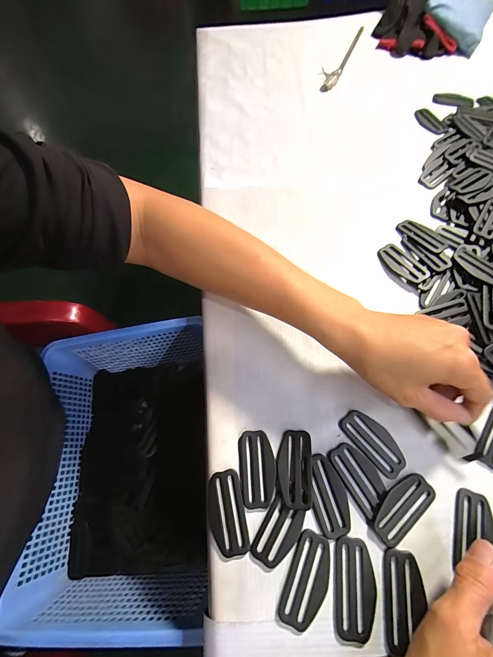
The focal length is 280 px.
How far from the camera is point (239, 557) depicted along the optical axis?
22.0 centimetres

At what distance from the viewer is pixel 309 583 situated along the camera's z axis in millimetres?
212

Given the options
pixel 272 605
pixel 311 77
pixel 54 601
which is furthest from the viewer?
pixel 311 77

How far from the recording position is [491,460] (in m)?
0.241

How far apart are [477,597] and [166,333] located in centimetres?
35.1

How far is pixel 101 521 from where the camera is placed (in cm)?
35.1

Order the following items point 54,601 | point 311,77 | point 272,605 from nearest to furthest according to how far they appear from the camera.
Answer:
point 272,605, point 54,601, point 311,77

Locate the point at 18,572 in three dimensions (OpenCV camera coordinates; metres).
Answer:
(-0.236, 0.253, 0.293)

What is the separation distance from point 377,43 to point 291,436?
2.224 ft

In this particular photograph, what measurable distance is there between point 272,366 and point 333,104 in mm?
436

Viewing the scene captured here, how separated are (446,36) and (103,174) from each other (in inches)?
25.12

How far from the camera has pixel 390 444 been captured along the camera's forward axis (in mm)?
248

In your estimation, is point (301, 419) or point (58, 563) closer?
point (301, 419)

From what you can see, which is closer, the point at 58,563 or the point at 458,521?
the point at 458,521

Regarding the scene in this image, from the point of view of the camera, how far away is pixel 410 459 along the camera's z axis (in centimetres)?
24.3

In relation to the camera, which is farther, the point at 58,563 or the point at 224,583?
the point at 58,563

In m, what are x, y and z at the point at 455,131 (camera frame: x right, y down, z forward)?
(0.298, -0.282, 0.404)

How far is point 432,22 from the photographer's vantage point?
46.2 cm

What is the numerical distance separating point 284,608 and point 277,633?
0.051ft

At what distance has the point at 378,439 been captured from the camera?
0.819 feet

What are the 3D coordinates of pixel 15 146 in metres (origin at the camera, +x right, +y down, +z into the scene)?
(-0.137, -0.108, 0.167)

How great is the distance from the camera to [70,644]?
25.0 centimetres

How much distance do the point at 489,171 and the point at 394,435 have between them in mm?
350
